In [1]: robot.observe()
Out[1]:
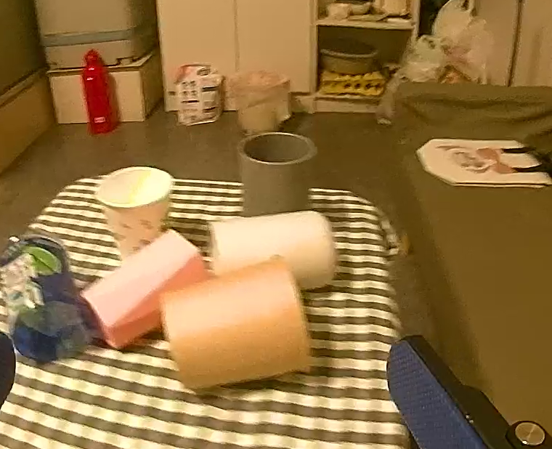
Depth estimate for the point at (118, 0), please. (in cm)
165.7
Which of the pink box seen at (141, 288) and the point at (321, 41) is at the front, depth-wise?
pink box seen at (141, 288)
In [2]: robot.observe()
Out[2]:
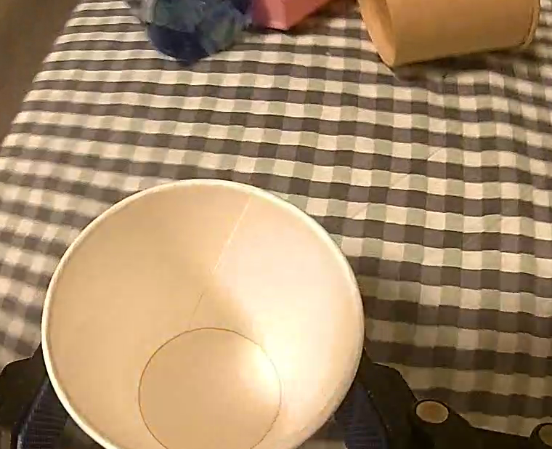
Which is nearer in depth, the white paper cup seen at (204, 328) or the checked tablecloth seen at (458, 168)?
white paper cup
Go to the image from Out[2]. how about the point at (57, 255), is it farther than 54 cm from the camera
no
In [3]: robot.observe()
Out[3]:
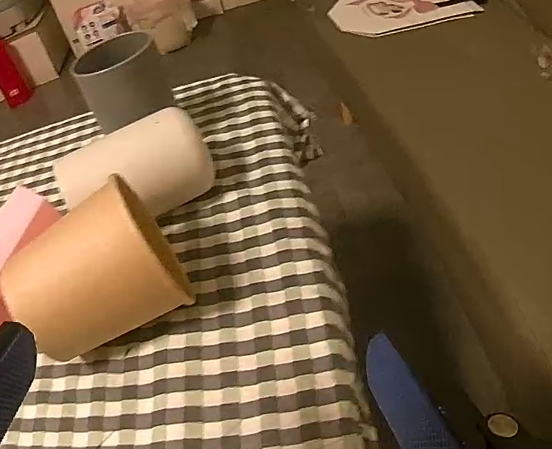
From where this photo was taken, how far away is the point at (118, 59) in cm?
34.1
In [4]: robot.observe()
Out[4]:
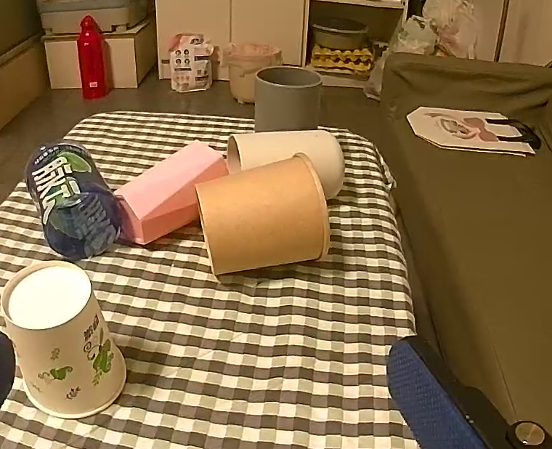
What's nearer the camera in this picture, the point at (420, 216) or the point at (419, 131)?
point at (420, 216)
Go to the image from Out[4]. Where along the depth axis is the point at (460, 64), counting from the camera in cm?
113.9
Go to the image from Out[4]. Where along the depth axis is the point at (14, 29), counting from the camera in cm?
159.2
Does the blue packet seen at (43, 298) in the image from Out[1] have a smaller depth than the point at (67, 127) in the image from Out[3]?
yes
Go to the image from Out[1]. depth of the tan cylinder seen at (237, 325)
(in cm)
27.9
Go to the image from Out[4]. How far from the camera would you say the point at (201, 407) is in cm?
25.9
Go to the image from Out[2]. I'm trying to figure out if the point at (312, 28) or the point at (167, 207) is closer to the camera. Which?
point at (167, 207)
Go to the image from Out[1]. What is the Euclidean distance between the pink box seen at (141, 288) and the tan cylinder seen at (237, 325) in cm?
9.4
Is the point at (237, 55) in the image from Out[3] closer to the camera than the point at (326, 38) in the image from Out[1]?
yes
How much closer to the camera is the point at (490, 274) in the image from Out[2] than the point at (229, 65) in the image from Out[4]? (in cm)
159.6
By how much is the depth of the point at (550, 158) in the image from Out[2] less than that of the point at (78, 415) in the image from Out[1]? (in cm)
6.8
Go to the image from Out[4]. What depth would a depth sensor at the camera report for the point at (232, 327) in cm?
31.4
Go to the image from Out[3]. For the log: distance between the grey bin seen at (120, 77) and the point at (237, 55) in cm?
133.1
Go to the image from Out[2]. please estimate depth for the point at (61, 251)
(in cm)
21.9
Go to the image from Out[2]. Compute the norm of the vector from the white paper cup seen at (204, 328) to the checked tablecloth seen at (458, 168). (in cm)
16.0
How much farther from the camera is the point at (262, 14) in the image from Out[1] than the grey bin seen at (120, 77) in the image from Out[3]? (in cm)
150.0
